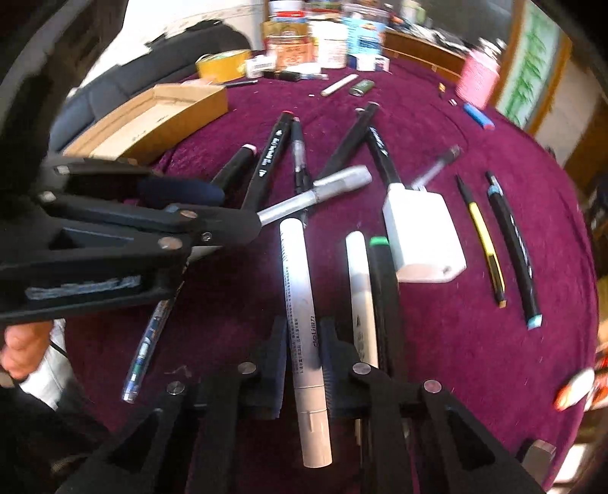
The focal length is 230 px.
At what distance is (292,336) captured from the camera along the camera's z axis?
113 mm

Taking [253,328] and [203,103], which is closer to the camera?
[253,328]

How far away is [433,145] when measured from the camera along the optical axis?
222mm

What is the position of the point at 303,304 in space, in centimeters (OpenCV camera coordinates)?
(0.2, 2.3, 12.1)

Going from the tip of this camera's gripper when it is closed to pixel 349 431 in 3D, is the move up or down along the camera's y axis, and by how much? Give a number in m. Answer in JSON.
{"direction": "down", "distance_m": 0.054}

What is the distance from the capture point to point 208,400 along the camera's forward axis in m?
0.064

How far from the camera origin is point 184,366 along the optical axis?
115 millimetres

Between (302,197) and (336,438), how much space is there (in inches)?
5.98

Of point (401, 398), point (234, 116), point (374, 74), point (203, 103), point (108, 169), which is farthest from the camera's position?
point (374, 74)

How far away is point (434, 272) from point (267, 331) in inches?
4.23

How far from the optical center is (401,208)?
0.138 metres

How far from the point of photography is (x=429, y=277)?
13.5cm

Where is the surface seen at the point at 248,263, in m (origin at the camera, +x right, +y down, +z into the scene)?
(-0.033, 0.001, 0.148)

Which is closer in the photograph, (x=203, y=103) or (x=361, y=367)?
(x=361, y=367)

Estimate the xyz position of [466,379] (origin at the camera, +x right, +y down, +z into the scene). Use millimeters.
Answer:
(107, 76, 107)

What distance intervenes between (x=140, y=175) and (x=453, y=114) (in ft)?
1.491

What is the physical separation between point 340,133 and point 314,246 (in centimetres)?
14.8

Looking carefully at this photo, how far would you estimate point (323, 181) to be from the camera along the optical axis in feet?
0.534

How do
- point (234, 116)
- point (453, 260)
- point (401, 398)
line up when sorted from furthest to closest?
point (234, 116) > point (453, 260) > point (401, 398)

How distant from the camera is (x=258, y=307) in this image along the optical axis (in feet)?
0.440

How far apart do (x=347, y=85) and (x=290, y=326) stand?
384 millimetres

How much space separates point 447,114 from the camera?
278 millimetres

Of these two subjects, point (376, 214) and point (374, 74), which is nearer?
point (376, 214)

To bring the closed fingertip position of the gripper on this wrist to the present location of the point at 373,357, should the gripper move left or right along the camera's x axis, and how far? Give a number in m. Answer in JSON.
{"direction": "right", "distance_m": 0.037}

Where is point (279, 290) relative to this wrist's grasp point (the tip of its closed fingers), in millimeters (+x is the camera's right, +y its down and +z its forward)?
(-13, -19, 10)

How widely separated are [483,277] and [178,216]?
0.203 m

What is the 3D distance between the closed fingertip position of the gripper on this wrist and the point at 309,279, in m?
0.027
